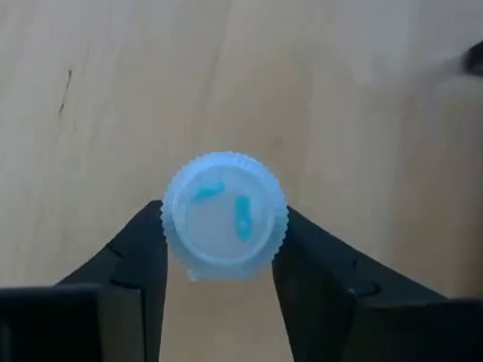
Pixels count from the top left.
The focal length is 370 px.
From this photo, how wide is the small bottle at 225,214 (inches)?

1.3in

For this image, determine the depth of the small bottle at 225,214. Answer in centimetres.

9.4cm

